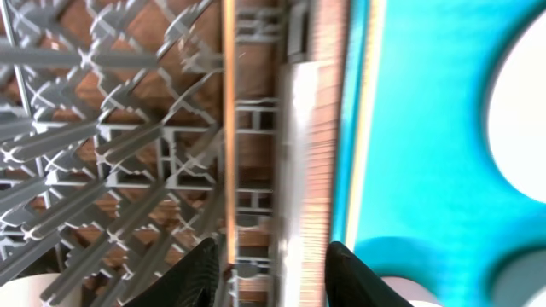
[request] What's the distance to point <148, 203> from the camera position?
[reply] Close to 22.4 cm.
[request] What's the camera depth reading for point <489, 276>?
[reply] Looks like 28.6 cm.
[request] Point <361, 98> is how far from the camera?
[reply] Somewhere near 22.7 cm.
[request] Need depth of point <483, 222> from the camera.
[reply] I'd say 26.6 cm.
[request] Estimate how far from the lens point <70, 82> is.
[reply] Depth: 21.5 cm.
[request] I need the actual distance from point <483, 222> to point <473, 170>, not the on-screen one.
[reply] approx 5.7 cm
